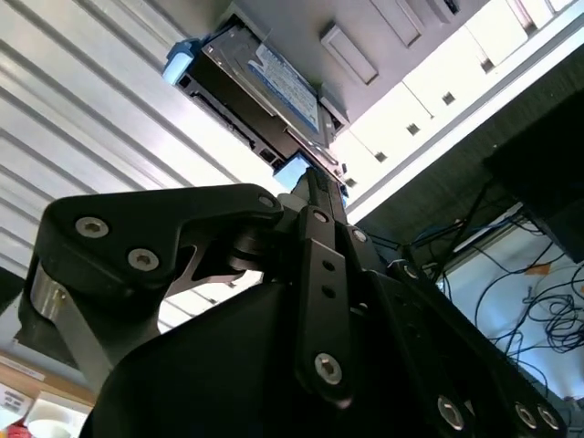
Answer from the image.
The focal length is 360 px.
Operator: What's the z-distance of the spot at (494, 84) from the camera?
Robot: Roughly 317 mm
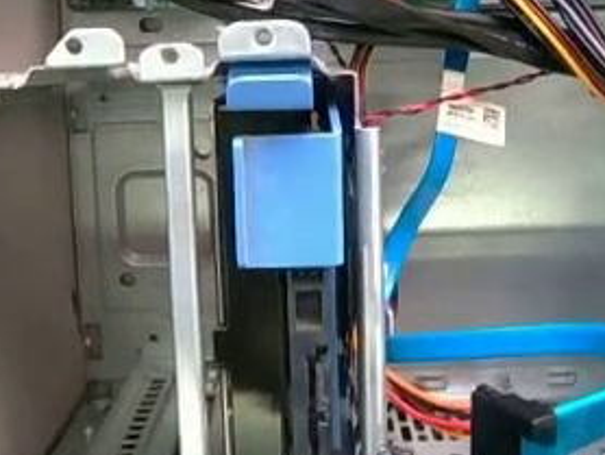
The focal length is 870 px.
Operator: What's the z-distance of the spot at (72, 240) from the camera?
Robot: Roughly 318 mm
